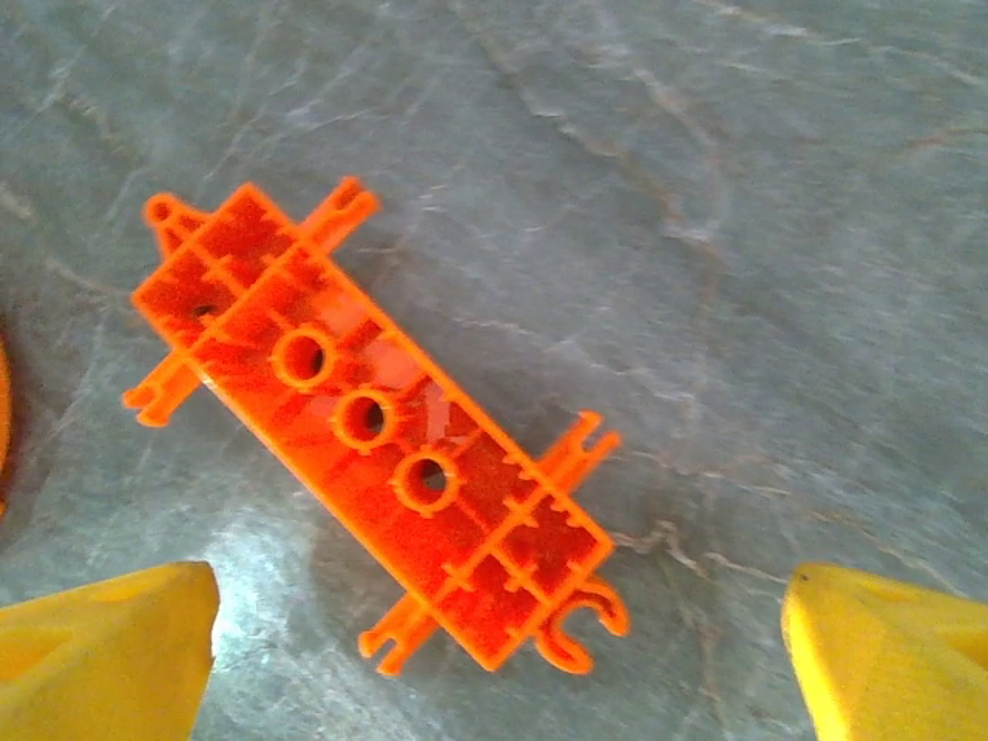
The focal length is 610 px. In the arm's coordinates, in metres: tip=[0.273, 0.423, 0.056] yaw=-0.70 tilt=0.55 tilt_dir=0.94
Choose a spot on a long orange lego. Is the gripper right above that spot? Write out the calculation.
Long orange lego: pixel (371, 433)
Spot straight below the gripper: (505, 570)
Error right in the image ≈ -0.026 m
Error up in the image ≈ 0.024 m
Image right, in the arm's axes = (cos(yaw), sin(yaw)) = (cos(-0.70), sin(-0.70)) = (0.765, -0.644)
Image up, in the arm's axes = (-sin(yaw), cos(yaw)) = (0.644, 0.765)
Move = error right * image right + error up * image up = -0.026 * (0.765, -0.644) + 0.024 * (0.644, 0.765) = (-0.004, 0.035) m
Target = tip + move = (0.273, 0.423) + (-0.004, 0.035) = (0.269, 0.458) m
Length of the move = sqrt((-0.004)^2 + 0.035^2) = 0.035 m
Lined up (within 0.02 m)? 0.035 >= 0.02, so no
